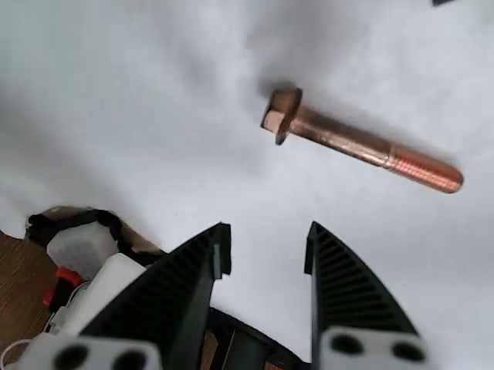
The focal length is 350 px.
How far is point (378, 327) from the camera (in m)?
0.080
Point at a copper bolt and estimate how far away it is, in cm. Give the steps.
Location: (285, 116)
Edge pixels: (266, 110), (428, 156)
Size in pixels = sqrt((428 - 266)^2 + (156 - 110)^2) = 168 px
Actual size ≈ 6.3 cm
Distance = focal length * actual size / size in pixels = 350 * 6.3 / 168 = 13.1 cm
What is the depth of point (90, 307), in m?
0.192
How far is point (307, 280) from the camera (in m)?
0.206
